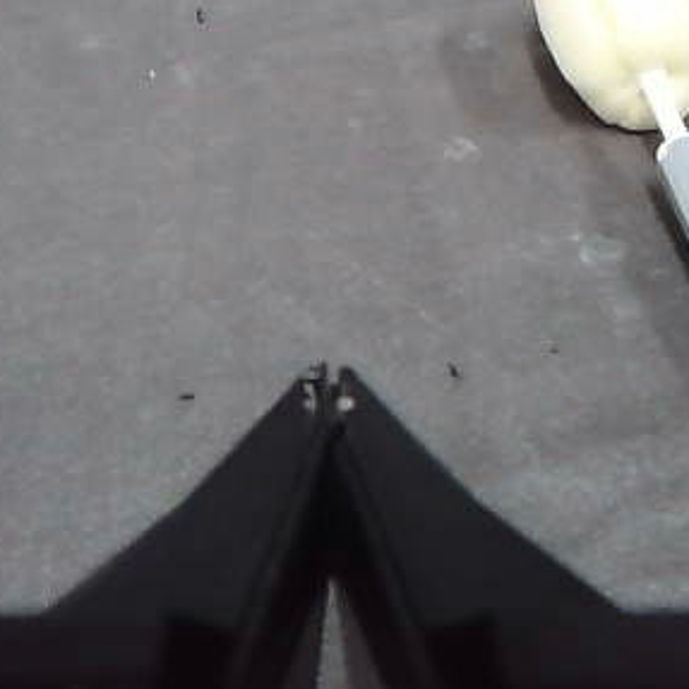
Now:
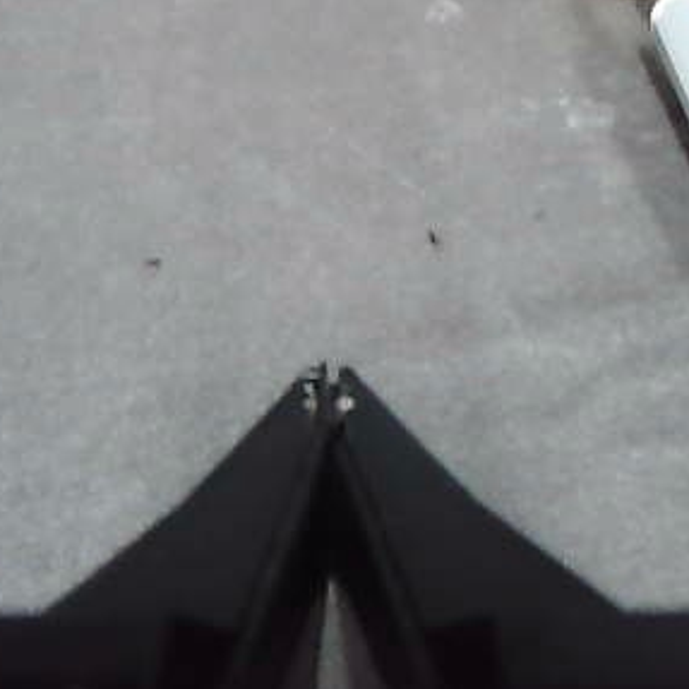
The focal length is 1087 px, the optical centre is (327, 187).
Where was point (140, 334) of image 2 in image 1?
[174, 468]
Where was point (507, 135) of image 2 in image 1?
[523, 270]
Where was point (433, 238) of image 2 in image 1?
[453, 372]
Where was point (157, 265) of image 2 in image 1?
[190, 399]
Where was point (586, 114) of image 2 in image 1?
[598, 248]
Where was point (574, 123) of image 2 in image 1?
[587, 258]
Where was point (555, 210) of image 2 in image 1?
[570, 343]
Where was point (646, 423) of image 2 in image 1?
[662, 556]
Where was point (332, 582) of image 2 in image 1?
on the gripper
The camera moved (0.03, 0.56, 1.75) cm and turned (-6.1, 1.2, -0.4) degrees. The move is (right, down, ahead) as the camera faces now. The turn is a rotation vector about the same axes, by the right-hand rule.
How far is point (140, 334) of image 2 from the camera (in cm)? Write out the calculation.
Match in image 1: (174, 468)
Lens distortion: small
Corrected for the turn = (174, 468) rotated by (6.1, -1.2, 0.4) degrees = (153, 347)
Parallax in x = 153 - 140 = 13 px
Pixels from centre = 153 - 327 = -174 px
Depth = (focal length * move right - pixels from centre * move ahead) / parallax = (1087 * 0.03 - (-174) * 1.75) / 13 = (32.61 - (-304.5)) / 13 = 337.11 / 13 = 25.9 cm
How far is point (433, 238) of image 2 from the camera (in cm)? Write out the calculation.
Match in image 1: (453, 372)
Lens distortion: small
Corrected for the turn = (453, 372) rotated by (6.1, -1.2, 0.4) degrees = (428, 255)
Parallax in y = 255 - 238 = 17 px
Pixels from centre = 255 - 187 = 68 px
Depth = (focal length * move down - pixels from centre * move ahead) / parallax = (1087 * 0.56 - 68 * 1.75) / 17 = (608.72 - 119) / 17 = 489.72 / 17 = 28.8 cm
